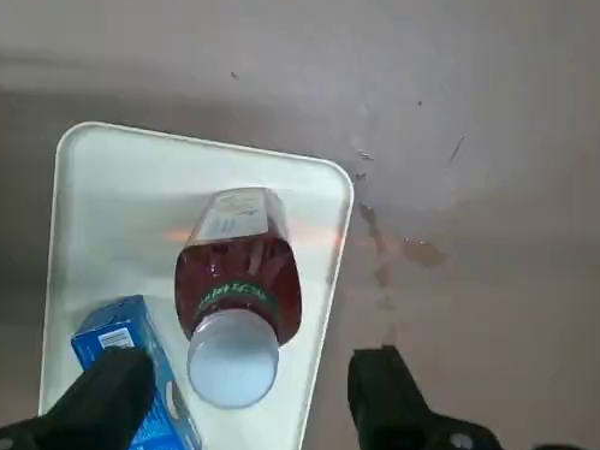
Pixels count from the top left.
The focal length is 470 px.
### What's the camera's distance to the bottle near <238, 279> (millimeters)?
237

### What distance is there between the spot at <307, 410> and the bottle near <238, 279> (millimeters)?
299

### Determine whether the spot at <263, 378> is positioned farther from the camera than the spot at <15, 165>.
no

